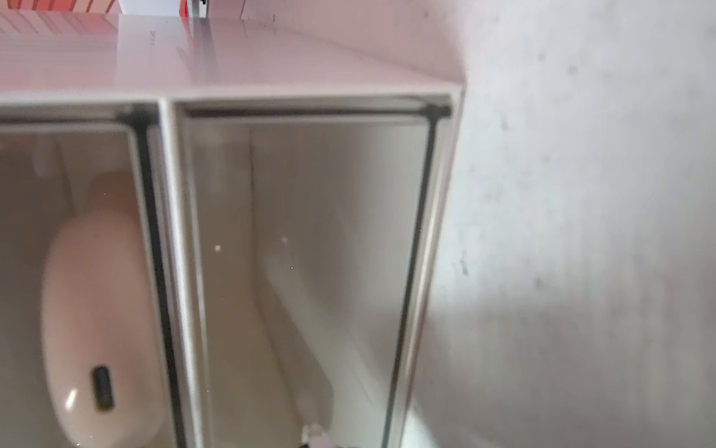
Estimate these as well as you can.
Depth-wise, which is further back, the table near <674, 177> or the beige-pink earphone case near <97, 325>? the beige-pink earphone case
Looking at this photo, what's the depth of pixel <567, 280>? about 6.3 centimeters
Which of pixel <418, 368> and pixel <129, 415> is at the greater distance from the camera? pixel <418, 368>
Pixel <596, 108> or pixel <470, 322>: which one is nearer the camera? pixel <596, 108>
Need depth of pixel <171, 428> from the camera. about 8.0 centimeters
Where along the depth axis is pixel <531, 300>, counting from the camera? about 7.0 centimeters
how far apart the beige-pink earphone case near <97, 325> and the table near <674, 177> about 8.5 centimeters
